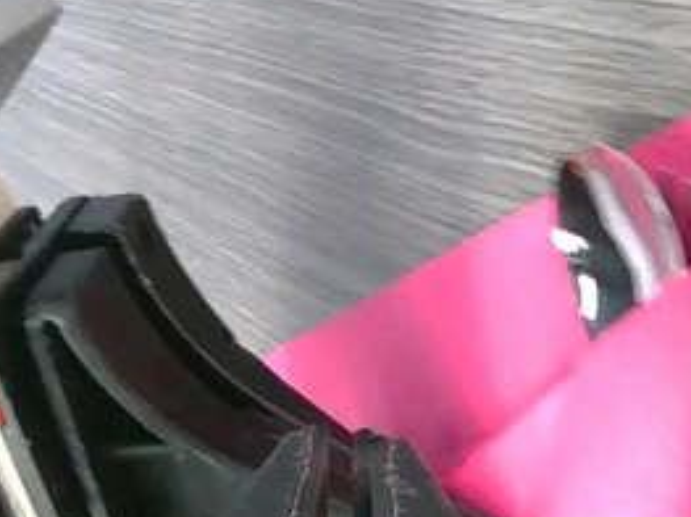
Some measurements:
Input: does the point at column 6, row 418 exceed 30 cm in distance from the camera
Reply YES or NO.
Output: NO
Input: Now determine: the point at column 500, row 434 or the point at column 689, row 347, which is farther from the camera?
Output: the point at column 500, row 434
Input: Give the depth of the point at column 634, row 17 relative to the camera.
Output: about 19.7 cm
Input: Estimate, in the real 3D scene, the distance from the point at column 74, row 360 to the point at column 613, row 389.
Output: about 10.2 cm
